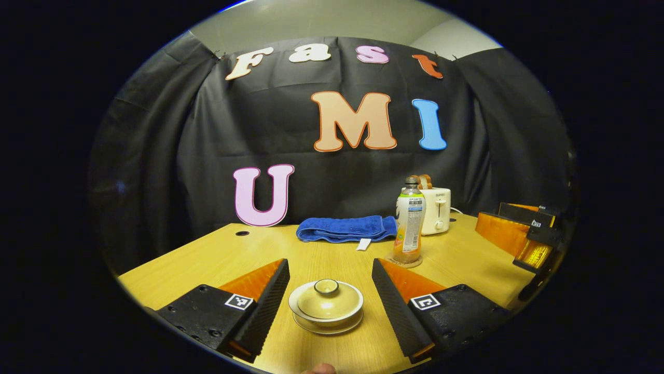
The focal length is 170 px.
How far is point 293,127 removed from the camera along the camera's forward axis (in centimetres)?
67.7

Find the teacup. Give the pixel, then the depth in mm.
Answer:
(326, 310), 132 mm

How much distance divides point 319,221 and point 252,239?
25.7 centimetres

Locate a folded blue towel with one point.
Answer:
(345, 228)

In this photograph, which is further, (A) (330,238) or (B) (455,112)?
(B) (455,112)

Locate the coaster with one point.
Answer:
[404, 261]

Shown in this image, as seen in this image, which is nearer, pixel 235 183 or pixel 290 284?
pixel 290 284

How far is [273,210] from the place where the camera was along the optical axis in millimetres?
677

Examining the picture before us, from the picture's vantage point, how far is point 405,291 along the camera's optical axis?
0.083 meters

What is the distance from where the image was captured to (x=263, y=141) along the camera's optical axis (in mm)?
705

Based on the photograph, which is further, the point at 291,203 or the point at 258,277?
the point at 291,203

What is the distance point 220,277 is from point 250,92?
0.949 meters

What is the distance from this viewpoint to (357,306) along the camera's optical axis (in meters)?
0.141

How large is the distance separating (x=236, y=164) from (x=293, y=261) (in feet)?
2.049

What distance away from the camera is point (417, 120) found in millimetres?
630

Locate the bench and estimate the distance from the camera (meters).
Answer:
[218, 254], 0.348 meters

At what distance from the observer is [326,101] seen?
0.631m

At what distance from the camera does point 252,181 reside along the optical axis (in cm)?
71.3

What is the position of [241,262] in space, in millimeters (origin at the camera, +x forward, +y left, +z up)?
(327, 218, -197)

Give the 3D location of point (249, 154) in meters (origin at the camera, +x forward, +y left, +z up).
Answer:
(0.719, 0.400, 0.205)

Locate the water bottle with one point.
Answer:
[408, 227]

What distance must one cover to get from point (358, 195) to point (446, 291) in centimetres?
63.0
